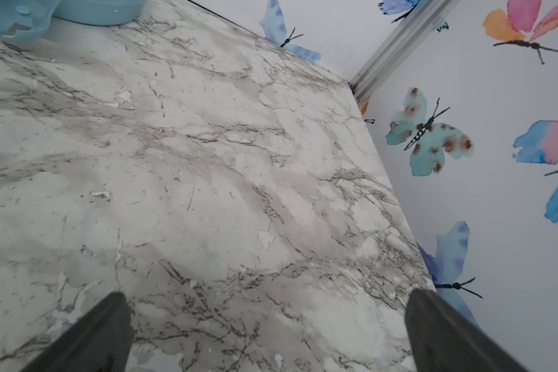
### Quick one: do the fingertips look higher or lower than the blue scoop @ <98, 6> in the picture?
Lower.

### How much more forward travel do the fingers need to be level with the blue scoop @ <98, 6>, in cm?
Approximately 23.0 cm.

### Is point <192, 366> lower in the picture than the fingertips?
Yes.

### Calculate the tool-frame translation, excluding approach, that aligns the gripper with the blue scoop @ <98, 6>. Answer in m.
Left: 0.153 m, up: 0.072 m.

